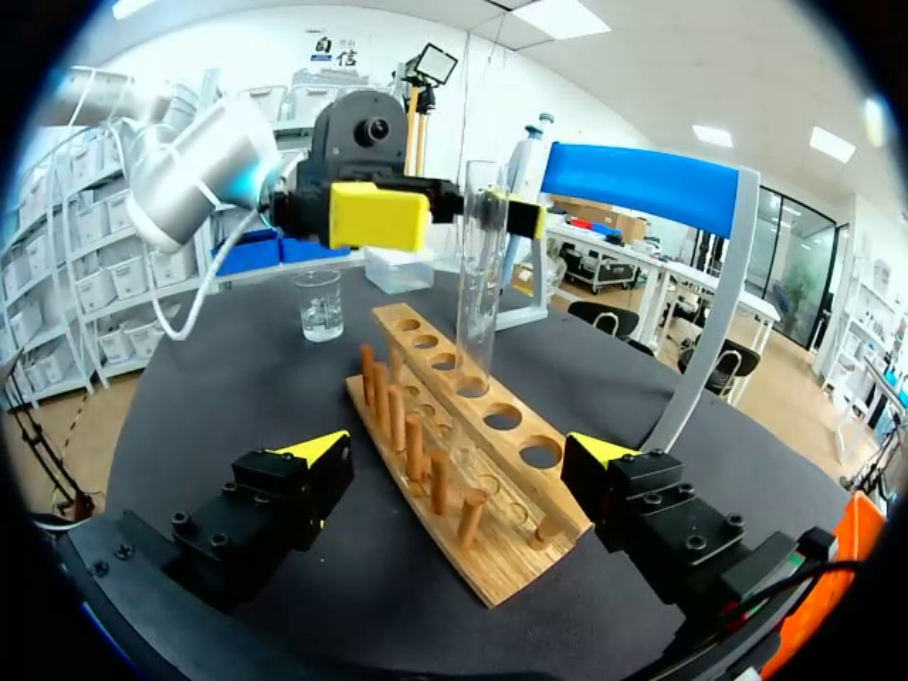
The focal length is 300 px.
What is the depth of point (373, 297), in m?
0.516
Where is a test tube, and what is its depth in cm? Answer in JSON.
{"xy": [484, 220], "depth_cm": 12.8}
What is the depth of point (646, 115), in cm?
290.5
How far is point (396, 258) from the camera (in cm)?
51.7
